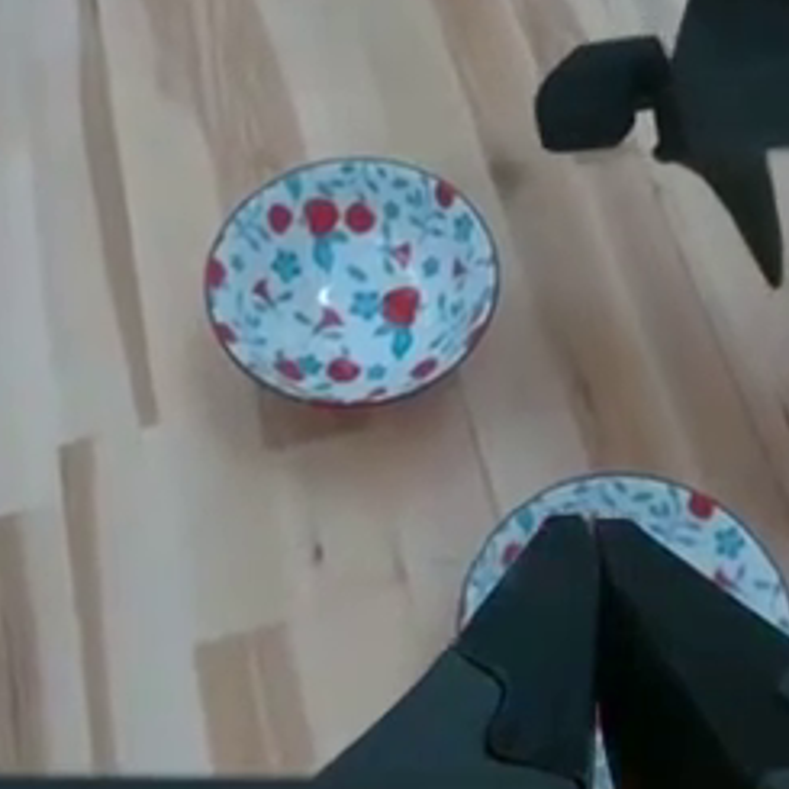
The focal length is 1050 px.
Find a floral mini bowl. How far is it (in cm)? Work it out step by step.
Position in the image: (352, 265)
Endpoints: (207, 281), (497, 281)
Apparent size = 497 - 207 = 290 px
True size ≈ 12.1 cm
Depth = focal length × true size / apparent size = 1050 × 12.1 / 290 = 43.8 cm
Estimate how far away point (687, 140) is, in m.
0.367
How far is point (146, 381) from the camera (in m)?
0.469
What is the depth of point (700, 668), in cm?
7.2
